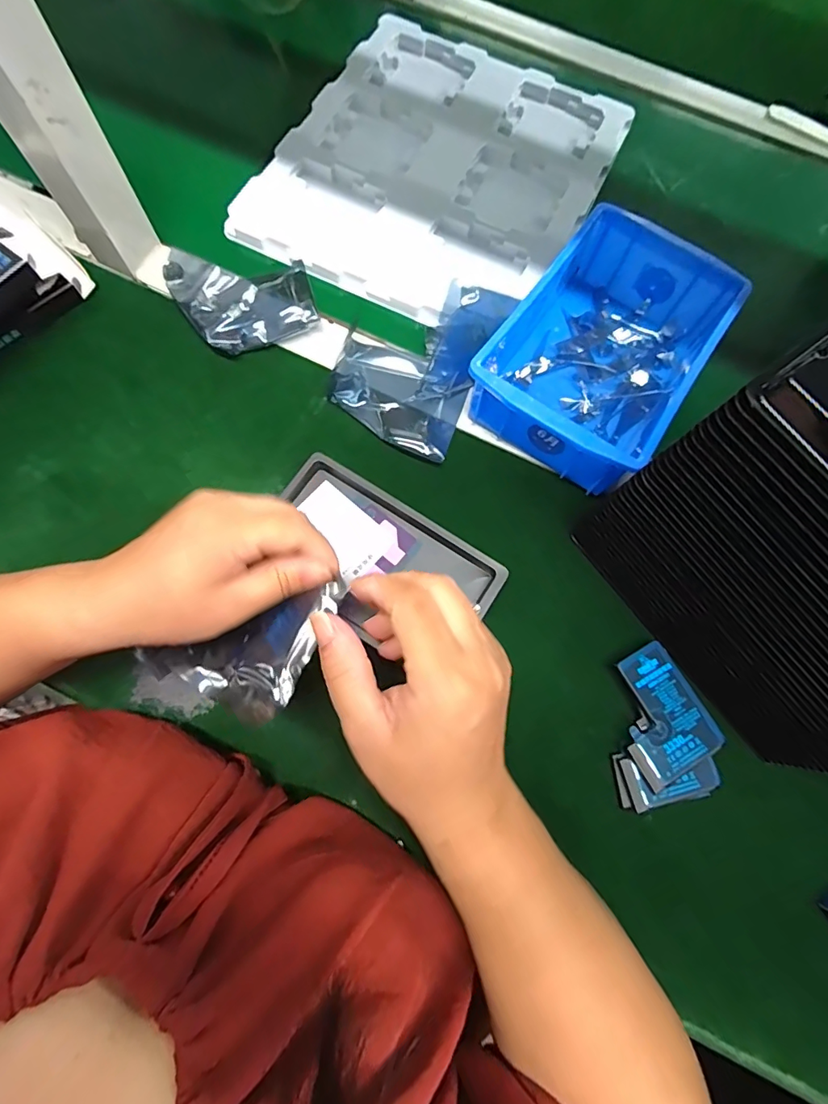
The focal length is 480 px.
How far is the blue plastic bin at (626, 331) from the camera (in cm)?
36.1
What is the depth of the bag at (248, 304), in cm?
38.3
